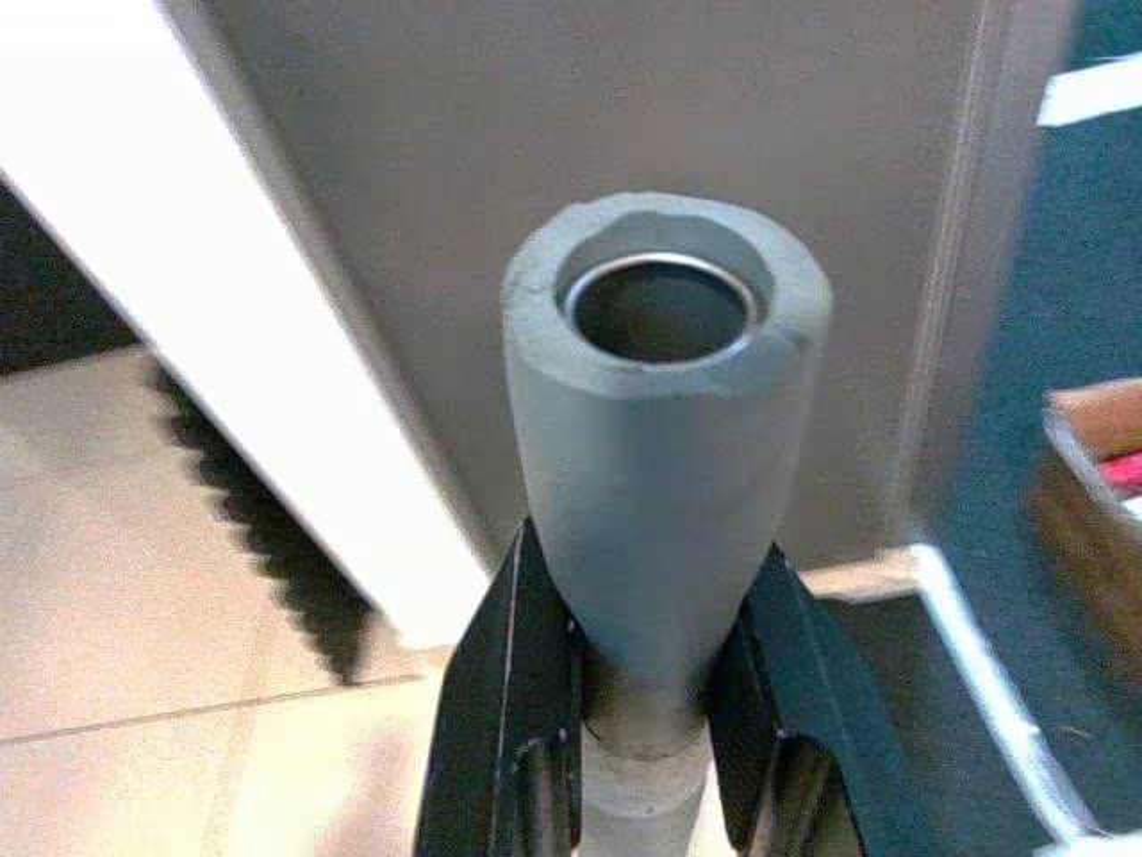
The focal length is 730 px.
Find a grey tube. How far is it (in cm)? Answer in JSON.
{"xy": [668, 316], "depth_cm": 6.9}
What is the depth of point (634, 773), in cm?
9.5
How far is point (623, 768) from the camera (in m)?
0.094
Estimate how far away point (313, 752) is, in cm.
90.9
